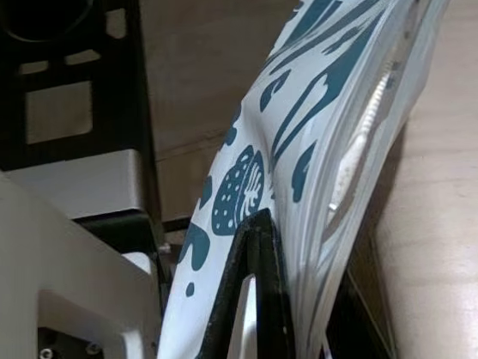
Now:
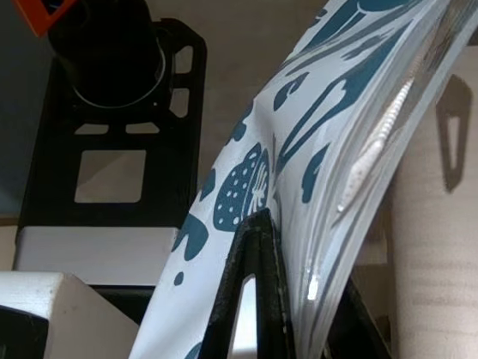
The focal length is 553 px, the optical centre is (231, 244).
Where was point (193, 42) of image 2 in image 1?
out of view
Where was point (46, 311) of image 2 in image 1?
out of view
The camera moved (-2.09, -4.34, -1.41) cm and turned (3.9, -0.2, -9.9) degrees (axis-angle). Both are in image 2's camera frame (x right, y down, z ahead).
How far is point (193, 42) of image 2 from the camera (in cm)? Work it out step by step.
Same point in image 1: out of view, so can't triangulate
Estimated depth: about 53.9 cm
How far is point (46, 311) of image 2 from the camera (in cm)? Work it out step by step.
Same point in image 1: out of view, so can't triangulate
Estimated depth: about 20.1 cm
